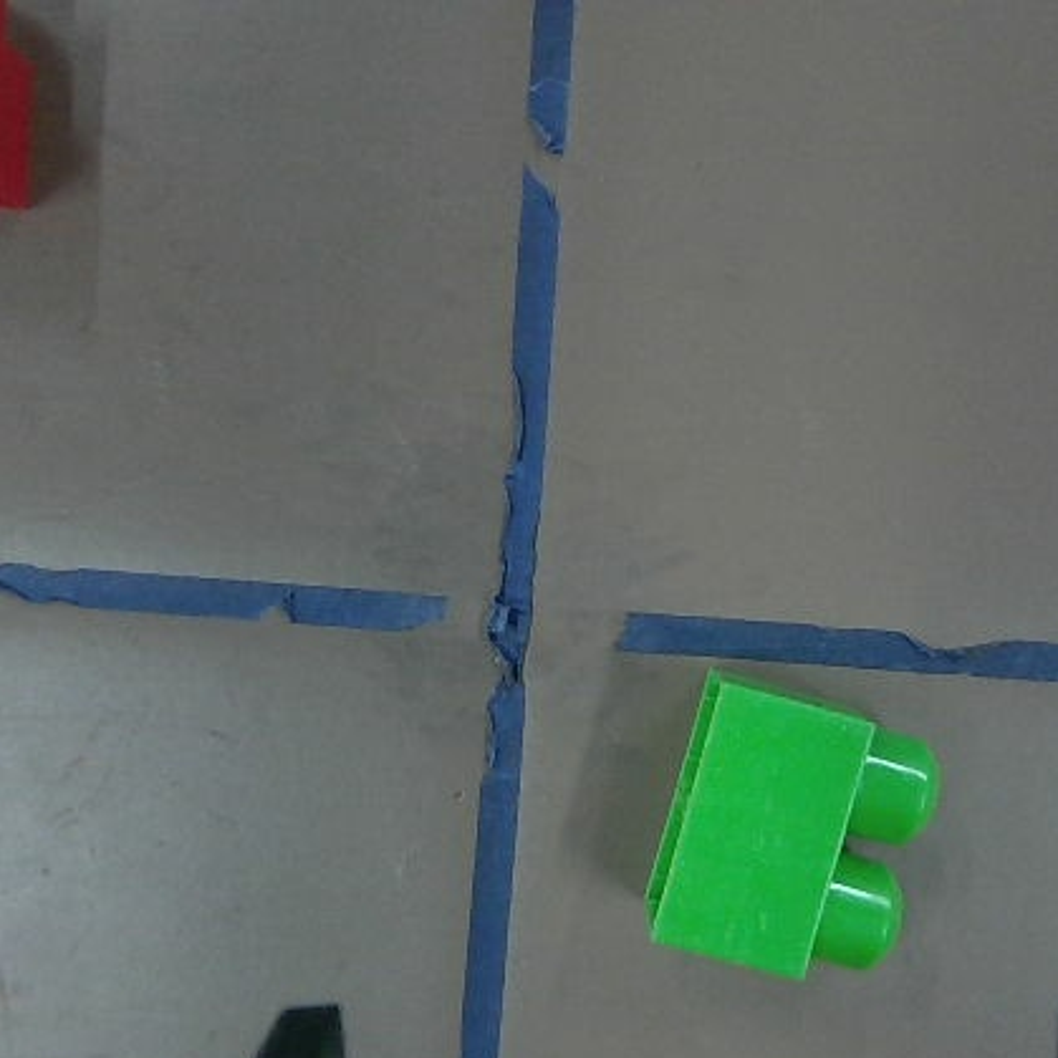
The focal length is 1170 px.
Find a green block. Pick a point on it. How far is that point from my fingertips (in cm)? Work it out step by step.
Where the fingertips would meet: at (697, 1037), depth: about 16.0 cm
Green block: at (758, 885), depth: about 27.1 cm
Ahead = object depth - fingertip depth = 27.1 - 16.0 = 11.1 cm
Right of the fingertips: about 2.2 cm
Down from the fingertips: about 0.7 cm
Straight-line distance = sqrt(ahead^2 + right^2 + down^2) = sqrt(11.1^2 + 2.2^2 + 0.7^2) = 11.3 cm
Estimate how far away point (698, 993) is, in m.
0.305
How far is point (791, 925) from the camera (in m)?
0.271
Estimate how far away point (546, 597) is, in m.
0.302
